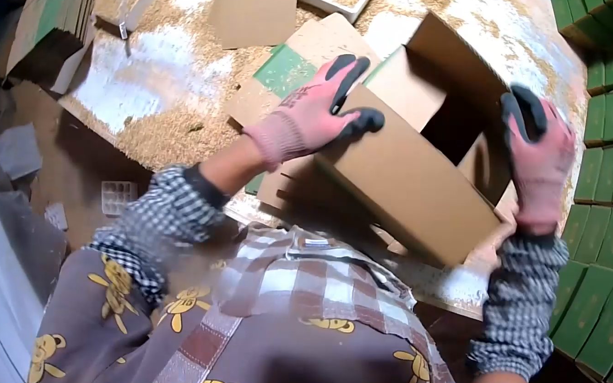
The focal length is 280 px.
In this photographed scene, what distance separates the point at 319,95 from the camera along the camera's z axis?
0.913ft

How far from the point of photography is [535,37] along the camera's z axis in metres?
0.56

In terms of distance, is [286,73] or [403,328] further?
[286,73]

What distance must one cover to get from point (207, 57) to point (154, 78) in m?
0.15

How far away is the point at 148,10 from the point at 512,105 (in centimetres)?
85.2

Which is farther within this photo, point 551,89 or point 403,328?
point 551,89

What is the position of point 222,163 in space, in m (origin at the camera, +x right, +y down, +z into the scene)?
(-0.085, -0.028, 0.275)

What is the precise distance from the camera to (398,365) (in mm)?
168

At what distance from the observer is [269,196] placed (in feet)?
1.79

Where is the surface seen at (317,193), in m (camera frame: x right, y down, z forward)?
(0.020, 0.004, 0.520)

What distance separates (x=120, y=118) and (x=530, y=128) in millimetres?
816

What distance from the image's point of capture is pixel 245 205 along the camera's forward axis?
596mm

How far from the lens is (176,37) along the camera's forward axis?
585 mm

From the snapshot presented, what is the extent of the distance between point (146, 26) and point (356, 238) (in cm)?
76.9

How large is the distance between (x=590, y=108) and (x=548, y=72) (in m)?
0.23

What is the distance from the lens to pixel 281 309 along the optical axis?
18.6cm

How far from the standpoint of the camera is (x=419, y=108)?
1.012ft

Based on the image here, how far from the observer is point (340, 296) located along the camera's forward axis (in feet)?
0.70

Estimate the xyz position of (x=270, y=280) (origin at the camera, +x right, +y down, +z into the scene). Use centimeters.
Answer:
(-2.9, 7.0, 21.1)

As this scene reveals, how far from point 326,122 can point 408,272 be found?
460 millimetres
